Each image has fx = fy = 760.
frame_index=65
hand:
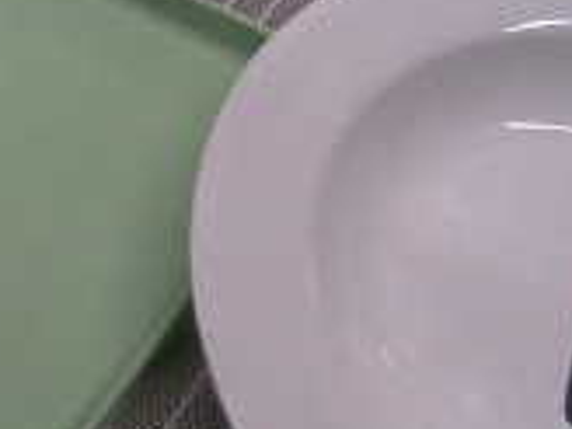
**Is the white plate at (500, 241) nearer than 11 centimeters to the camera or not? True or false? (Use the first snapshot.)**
false

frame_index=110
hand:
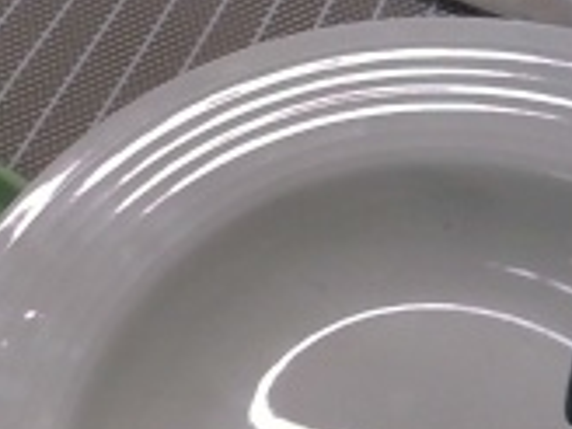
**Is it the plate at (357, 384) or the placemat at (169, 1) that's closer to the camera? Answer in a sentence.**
The nearer to the camera, of the plate at (357, 384) and the placemat at (169, 1), is the plate.

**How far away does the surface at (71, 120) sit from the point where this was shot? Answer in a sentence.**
The depth of the surface at (71, 120) is 18.6 centimeters.

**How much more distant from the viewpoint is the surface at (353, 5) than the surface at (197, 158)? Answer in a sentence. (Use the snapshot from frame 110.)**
The depth gap between the surface at (197, 158) and the farther surface at (353, 5) is 6.1 centimeters.

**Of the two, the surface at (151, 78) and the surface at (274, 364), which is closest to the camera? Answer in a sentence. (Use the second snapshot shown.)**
Between the surface at (151, 78) and the surface at (274, 364), the one that comes first in depth is the surface at (274, 364).

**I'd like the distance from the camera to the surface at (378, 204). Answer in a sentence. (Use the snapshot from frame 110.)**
Seen from the camera, the surface at (378, 204) lies at a depth of 16.4 centimeters.

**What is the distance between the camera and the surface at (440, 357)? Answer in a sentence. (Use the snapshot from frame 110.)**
The distance from the camera to the surface at (440, 357) is 16.6 centimeters.

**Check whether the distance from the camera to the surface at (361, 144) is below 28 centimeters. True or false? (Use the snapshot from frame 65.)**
true

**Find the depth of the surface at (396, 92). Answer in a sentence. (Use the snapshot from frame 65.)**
The camera sees the surface at (396, 92) at a depth of 22.2 centimeters.

